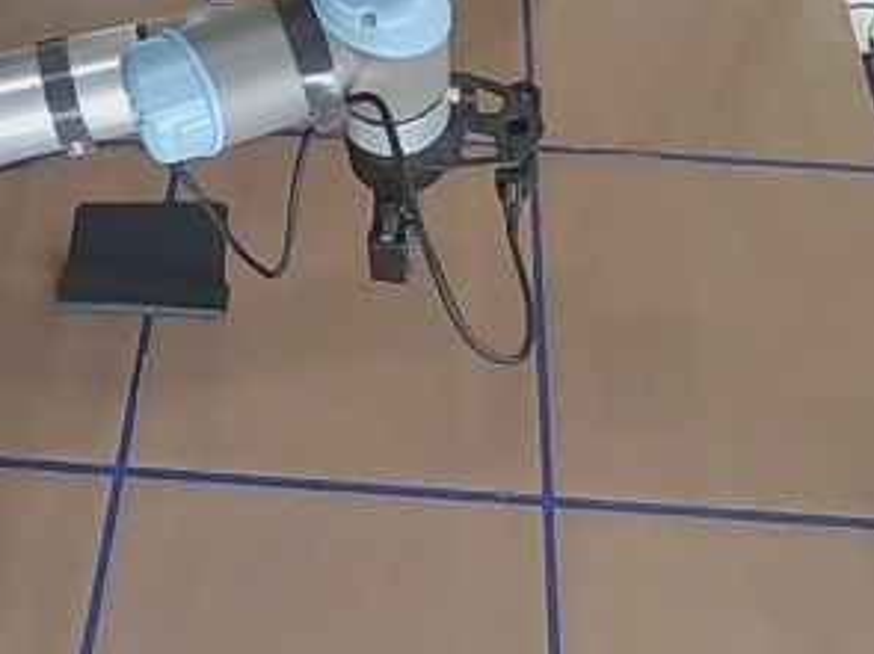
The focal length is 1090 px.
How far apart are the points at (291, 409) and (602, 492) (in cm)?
30.0
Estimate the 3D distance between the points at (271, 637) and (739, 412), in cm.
49.1
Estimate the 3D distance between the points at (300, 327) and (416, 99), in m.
0.494
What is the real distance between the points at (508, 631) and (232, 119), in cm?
57.1
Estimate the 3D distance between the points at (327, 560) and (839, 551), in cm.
45.9
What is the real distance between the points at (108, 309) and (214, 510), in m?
0.238
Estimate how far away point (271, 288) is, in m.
1.134
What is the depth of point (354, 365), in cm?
108.5
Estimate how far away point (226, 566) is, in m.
0.975
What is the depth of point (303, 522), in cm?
99.6
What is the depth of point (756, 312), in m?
1.118
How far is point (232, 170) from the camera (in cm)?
122.4
